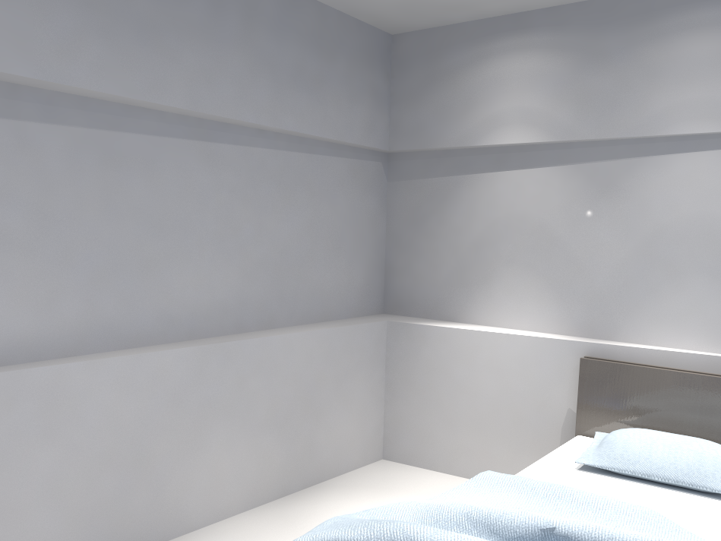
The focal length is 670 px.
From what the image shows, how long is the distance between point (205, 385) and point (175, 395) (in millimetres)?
172

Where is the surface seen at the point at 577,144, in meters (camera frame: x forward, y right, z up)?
(3.80, 1.22, 0.71)

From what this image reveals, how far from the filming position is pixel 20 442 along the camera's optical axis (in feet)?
8.49

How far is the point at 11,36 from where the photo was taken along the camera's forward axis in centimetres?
243

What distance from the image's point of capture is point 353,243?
4.34 m

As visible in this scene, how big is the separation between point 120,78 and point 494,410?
2667 millimetres

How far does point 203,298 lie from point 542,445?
205 centimetres

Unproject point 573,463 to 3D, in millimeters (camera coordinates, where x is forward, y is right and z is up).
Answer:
(3106, 982, -889)

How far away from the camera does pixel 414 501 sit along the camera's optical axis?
2454 millimetres

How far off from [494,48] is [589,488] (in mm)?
2524

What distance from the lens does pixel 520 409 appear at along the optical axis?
12.7 feet

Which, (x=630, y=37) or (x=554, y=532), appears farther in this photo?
(x=630, y=37)

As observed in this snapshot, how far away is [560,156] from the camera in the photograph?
3.86 meters

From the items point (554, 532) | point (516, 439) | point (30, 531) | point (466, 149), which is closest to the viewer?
point (554, 532)

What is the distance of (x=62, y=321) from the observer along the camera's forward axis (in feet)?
9.21

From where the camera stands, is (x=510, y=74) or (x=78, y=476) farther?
(x=510, y=74)

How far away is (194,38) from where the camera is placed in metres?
3.09

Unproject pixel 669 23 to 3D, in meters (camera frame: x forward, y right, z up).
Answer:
(3.43, 1.57, 1.26)

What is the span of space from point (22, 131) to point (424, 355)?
2.54m

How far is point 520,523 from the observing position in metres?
2.15

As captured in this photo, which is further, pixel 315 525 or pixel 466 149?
pixel 466 149

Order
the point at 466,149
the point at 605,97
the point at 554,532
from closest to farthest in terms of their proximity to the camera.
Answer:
the point at 554,532 → the point at 605,97 → the point at 466,149

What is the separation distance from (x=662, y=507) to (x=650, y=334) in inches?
46.6
